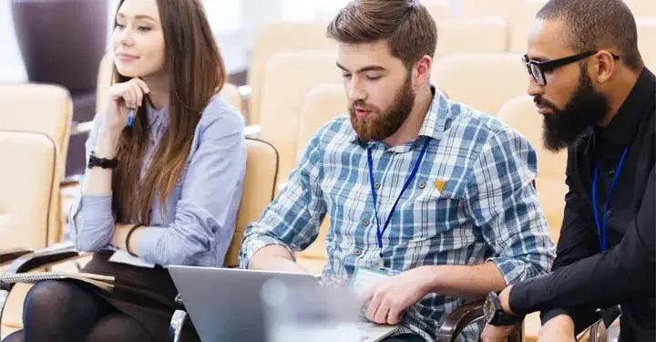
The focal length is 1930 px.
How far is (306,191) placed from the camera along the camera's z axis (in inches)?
164

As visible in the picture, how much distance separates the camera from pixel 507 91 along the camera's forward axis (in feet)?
18.3

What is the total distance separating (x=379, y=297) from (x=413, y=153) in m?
0.42

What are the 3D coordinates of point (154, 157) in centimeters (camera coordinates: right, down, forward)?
(-40, -3, 445)

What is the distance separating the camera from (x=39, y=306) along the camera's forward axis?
13.4ft

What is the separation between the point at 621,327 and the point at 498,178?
0.45m

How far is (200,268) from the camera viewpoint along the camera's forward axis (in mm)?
3424

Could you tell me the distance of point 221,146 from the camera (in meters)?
4.37

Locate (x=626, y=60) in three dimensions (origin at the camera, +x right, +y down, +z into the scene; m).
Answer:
(0.51, -0.19, 3.30)

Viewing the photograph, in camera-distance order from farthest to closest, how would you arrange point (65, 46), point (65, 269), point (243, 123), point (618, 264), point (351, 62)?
point (65, 46), point (65, 269), point (243, 123), point (351, 62), point (618, 264)

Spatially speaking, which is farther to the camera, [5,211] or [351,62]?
[5,211]

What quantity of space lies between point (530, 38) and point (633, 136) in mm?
255

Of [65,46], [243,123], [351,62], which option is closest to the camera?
[351,62]

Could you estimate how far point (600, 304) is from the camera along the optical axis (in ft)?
10.6

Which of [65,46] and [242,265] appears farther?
[65,46]

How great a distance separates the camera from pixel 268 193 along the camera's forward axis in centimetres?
451

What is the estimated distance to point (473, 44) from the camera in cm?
737

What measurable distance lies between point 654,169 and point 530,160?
90 centimetres

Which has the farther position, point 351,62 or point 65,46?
point 65,46

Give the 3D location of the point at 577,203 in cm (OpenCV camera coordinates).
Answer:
(47, 6, 364)

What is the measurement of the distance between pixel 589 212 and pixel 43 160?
6.01 feet

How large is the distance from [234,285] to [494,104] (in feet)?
7.65

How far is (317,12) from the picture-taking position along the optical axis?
10746mm
